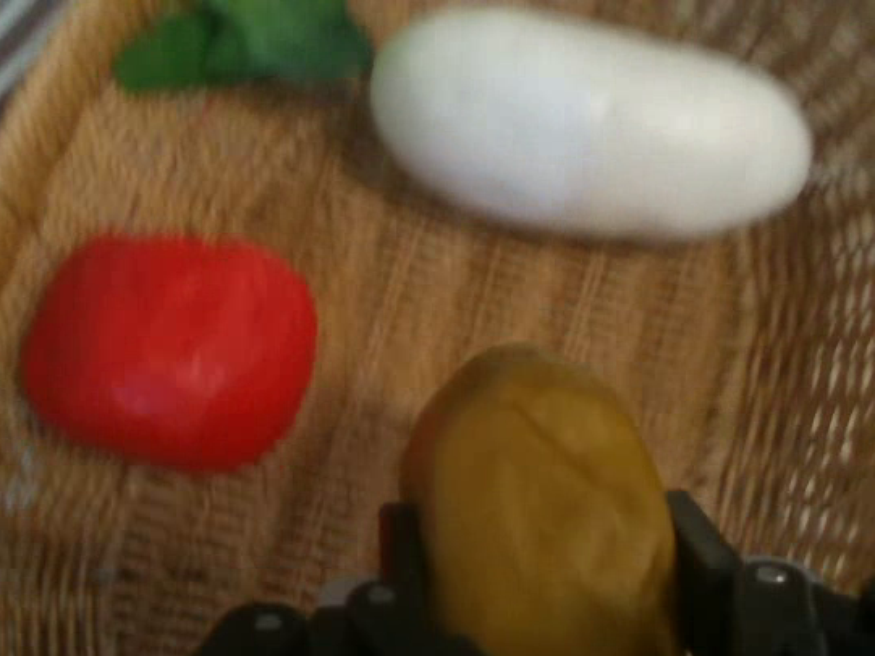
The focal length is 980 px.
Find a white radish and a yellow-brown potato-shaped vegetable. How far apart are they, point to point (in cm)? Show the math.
White radish: at (591, 121), depth ≈ 26.9 cm
Yellow-brown potato-shaped vegetable: at (539, 519), depth ≈ 15.8 cm
Offset across the image ≈ 10.0 cm
Depth offset = 26.9 − 15.8 = 11.1 cm
Distance = √(offset across the image² + depth offset²) = √(10.0² + 11.1²) = 14.9 cm
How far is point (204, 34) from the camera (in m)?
0.298
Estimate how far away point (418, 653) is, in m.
0.115
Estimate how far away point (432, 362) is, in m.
0.299
